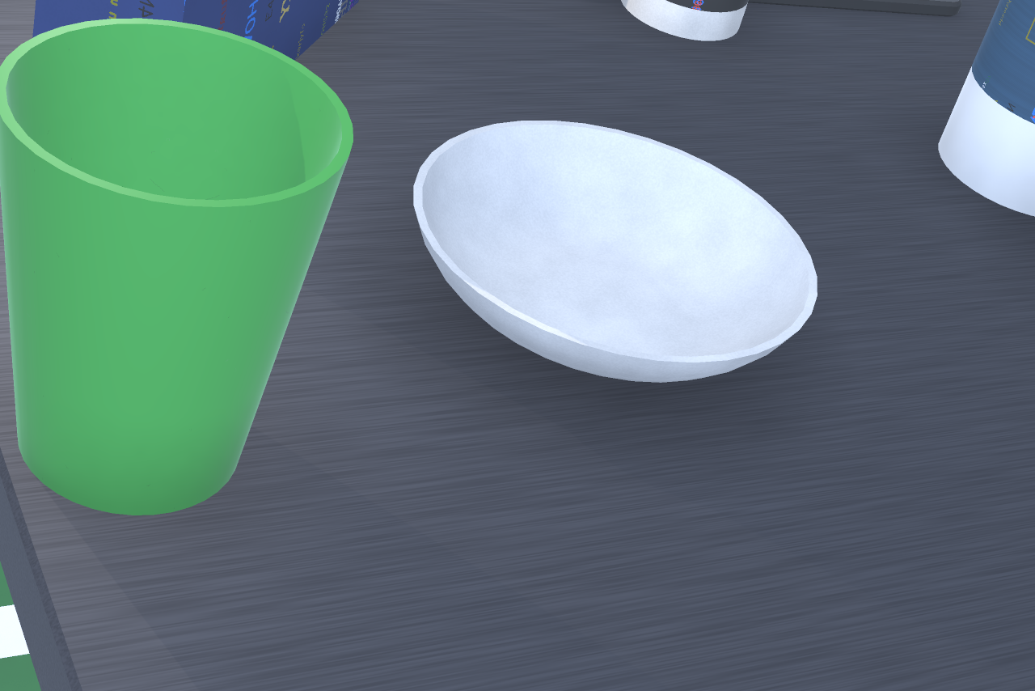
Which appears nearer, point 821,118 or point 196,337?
point 196,337

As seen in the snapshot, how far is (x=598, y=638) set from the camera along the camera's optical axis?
51.2 centimetres

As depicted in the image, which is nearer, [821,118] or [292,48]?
[292,48]

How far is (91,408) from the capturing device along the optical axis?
1.573 ft

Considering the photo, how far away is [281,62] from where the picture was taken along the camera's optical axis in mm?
498

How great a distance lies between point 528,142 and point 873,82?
246 mm

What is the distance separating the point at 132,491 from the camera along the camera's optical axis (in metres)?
0.500

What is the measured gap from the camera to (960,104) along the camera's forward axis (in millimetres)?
792

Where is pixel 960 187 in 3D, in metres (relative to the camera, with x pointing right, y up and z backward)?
(0.192, 0.068, -0.785)

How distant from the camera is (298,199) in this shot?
1.471 feet

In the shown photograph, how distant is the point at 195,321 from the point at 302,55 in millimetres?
303

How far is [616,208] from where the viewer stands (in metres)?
0.679

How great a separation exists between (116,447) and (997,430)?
31.8 cm

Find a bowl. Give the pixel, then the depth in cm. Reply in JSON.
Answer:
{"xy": [612, 250], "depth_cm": 67.0}

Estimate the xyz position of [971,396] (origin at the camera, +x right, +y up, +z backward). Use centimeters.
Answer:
(16.4, -1.8, -65.6)

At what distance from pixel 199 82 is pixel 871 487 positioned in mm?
255

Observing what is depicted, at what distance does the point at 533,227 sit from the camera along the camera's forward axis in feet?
2.183

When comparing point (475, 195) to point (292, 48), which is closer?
point (475, 195)
